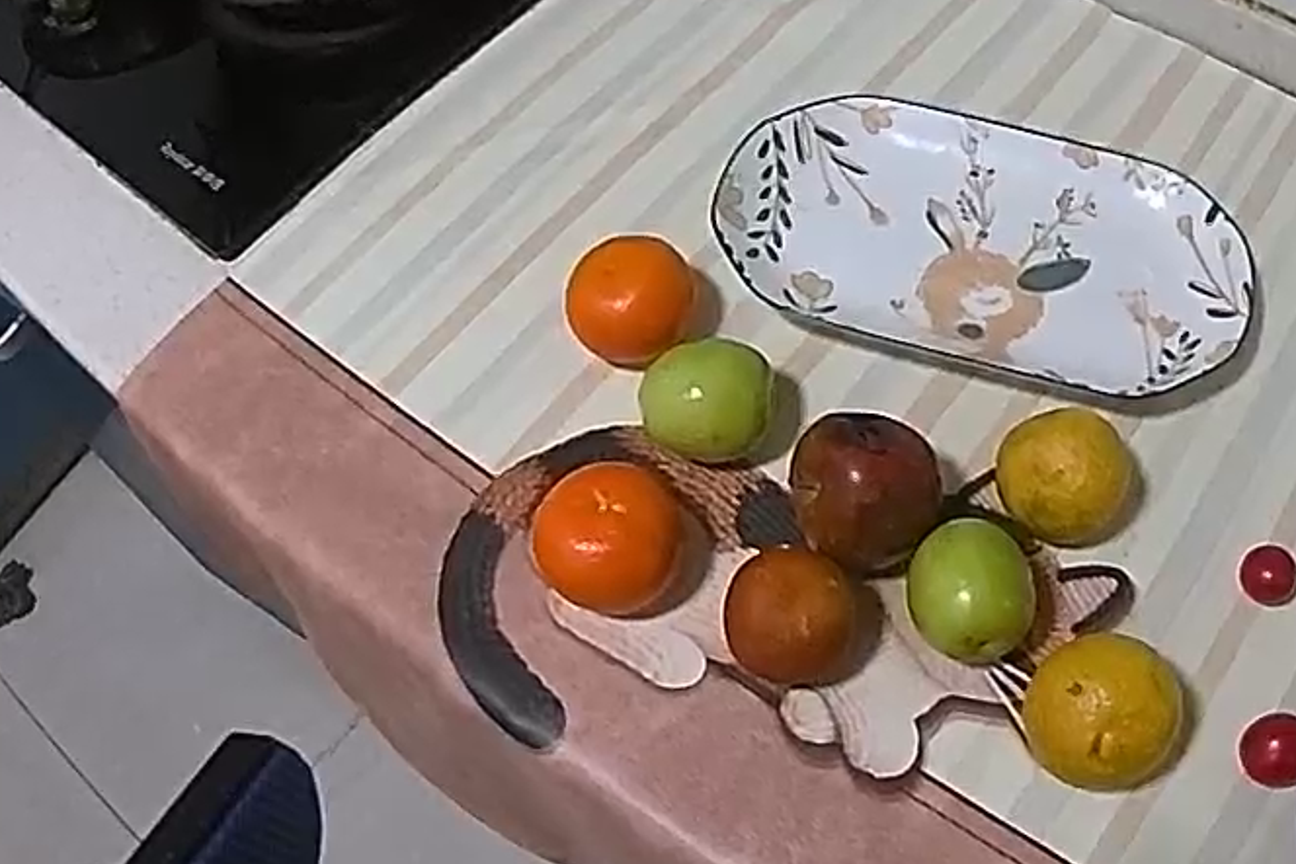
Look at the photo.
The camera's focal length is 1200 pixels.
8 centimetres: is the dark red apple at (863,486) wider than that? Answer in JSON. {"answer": false}
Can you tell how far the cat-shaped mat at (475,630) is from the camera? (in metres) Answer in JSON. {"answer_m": 0.514}
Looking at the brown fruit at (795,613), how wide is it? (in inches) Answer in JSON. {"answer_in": 2.4}
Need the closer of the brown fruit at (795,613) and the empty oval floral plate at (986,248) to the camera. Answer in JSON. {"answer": "brown fruit"}
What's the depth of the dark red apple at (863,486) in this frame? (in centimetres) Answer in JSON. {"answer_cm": 48.7}
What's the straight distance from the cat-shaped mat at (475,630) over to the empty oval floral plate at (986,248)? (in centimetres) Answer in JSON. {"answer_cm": 32.0}
